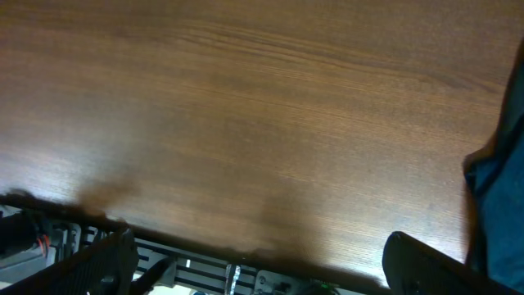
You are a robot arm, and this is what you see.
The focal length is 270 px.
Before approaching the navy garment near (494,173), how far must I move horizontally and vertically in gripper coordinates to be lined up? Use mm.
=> 316 to the right / 110 down
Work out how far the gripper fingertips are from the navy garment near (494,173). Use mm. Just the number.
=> 411
